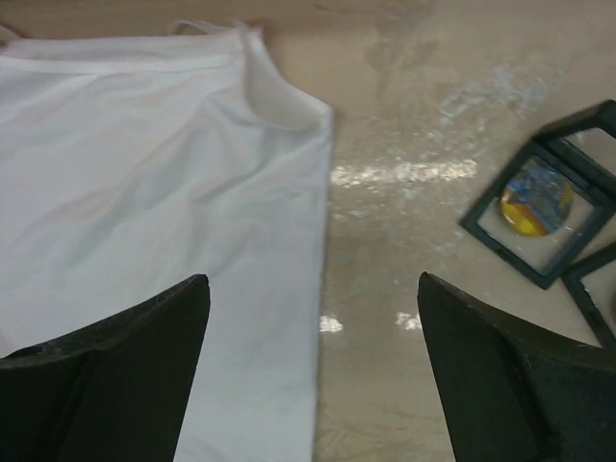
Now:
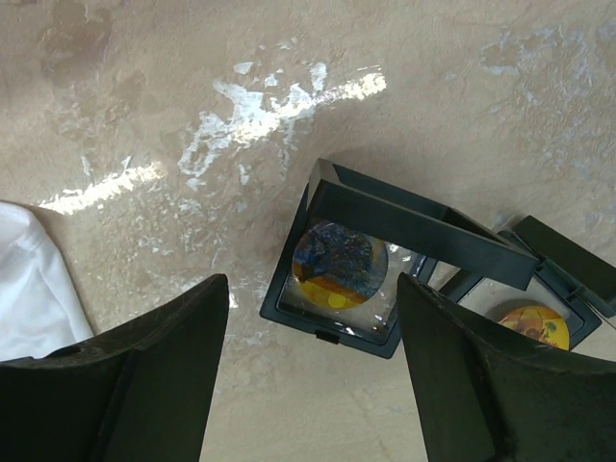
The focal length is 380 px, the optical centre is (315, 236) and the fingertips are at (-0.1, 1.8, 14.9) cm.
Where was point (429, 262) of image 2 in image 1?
[598, 222]
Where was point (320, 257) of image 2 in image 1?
[526, 190]
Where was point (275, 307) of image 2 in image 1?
[475, 221]
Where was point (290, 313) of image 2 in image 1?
[485, 228]
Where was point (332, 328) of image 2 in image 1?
[511, 251]
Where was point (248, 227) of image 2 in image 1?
[470, 162]
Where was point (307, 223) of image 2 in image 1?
[524, 164]
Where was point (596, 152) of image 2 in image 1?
out of view
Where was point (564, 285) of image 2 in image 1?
out of view
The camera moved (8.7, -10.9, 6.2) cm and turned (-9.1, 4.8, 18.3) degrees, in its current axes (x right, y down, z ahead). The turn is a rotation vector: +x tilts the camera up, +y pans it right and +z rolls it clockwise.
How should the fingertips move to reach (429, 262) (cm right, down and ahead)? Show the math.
In image 1: (598, 222)
Lens distortion: small
With the camera's turn undone = (598, 222) rotated by (9.1, -4.8, -18.3) degrees = (533, 82)
Parallax in y = 82 - 262 = -180 px
Pixels from centre = 82 - 236 = -154 px
Depth = (focal length * move down - pixels from centre * move ahead) / parallax = (380 * (-10.9) - (-154) * 6.2) / (-180) = (-4142 - (-954.8)) / (-180) = -3187.2 / (-180) = 17.7 cm
Right of the camera = (x - centre x) * depth / focal length = (429 - 315) * 17.7 / 380 = 5.3 cm
Down from the camera = (y - centre y) * depth / focal length = (262 - 236) * 17.7 / 380 = 1.2 cm
From the fingertips = (right, down, depth) - fingertips = (5.3, 1.2, 17.7) - (-0.1, 1.8, 14.9) = (5.4, -0.6, 2.8) cm
If I closed now, would that point be between the fingertips? no
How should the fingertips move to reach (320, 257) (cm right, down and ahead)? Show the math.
In image 1: (526, 190)
Lens distortion: small
With the camera's turn undone = (526, 190) rotated by (9.1, -4.8, -18.3) degrees = (461, 71)
Parallax in y = 71 - 257 = -186 px
Pixels from centre = 71 - 236 = -165 px
Depth = (focal length * move down - pixels from centre * move ahead) / parallax = (380 * (-10.9) - (-165) * 6.2) / (-186) = (-4142 - (-1023)) / (-186) = -3119 / (-186) = 16.8 cm
Right of the camera = (x - centre x) * depth / focal length = (320 - 315) * 16.8 / 380 = 0.2 cm
Down from the camera = (y - centre y) * depth / focal length = (257 - 236) * 16.8 / 380 = 0.9 cm
From the fingertips = (right, down, depth) - fingertips = (0.2, 0.9, 16.8) - (-0.1, 1.8, 14.9) = (0.3, -0.9, 1.9) cm
If I closed now, would that point be between the fingertips? no
